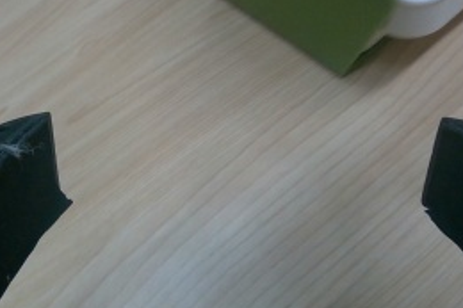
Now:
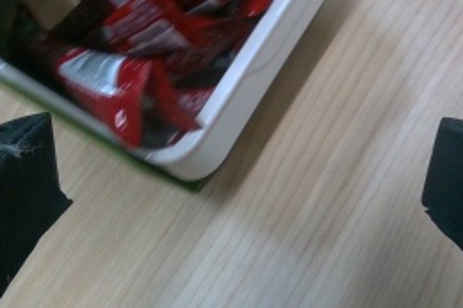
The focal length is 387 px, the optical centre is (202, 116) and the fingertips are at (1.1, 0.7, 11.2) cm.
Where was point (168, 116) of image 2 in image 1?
out of view
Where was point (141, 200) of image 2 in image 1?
[278, 69]
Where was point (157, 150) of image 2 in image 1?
out of view
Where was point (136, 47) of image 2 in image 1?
out of view
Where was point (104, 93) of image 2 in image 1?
out of view
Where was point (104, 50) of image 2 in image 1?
out of view
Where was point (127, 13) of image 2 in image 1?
out of view
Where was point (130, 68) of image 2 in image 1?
out of view
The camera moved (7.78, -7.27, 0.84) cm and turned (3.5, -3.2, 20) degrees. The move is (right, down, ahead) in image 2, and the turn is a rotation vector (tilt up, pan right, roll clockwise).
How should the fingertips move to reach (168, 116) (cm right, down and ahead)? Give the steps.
In image 1: out of view, so can't triangulate
Depth by eye ≈ 12.3 cm
Right of the camera = (x - centre x) · depth / focal length = (168 - 202) · 12.3 / 387 = -1.1 cm
Down from the camera = (y - centre y) · depth / focal length = (116 - 116) · 12.3 / 387 = 0.0 cm
From the fingertips = (right, down, depth) - fingertips = (-1.1, 0.0, 12.3) - (1.1, 0.7, 11.2) = (-2.2, -0.7, 1.1) cm
Would the fingertips close on that exact spot? maybe
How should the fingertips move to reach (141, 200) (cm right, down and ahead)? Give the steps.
In image 1: (278, 69)
Lens distortion: small
Without the rotation = (278, 69) rotated by (-3.5, 3.2, -20) degrees = (283, 65)
Shift in x = 283 - 141 = 142 px
Pixels from centre = 283 - 202 = 81 px
Depth = (focal length · move right - pixels from centre · move ahead) / shift = (387 · 7.78 - 81 · 0.84) / 142 = (3010.86 - 68.04) / 142 = 2942.82 / 142 = 20.7 cm
Right of the camera = (x - centre x) · depth / focal length = (141 - 202) · 20.7 / 387 = -3.3 cm
Down from the camera = (y - centre y) · depth / focal length = (200 - 116) · 20.7 / 387 = 4.5 cm
From the fingertips = (right, down, depth) - fingertips = (-3.3, 4.5, 20.7) - (1.1, 0.7, 11.2) = (-4.4, 3.8, 9.5) cm
Would the fingertips close on that exact spot? no
